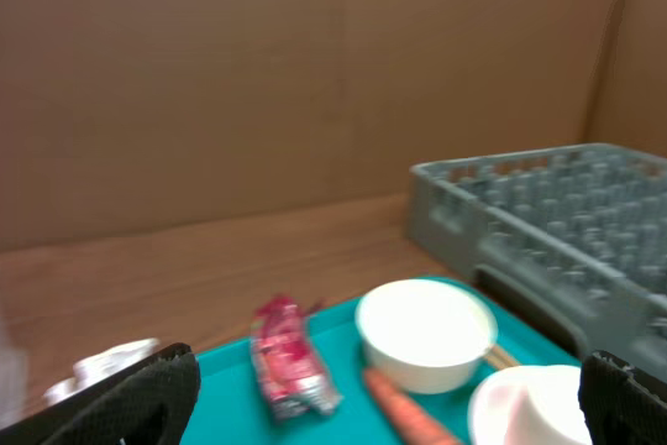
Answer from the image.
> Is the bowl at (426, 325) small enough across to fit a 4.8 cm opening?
No
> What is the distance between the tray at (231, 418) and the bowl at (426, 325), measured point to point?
17.7 cm
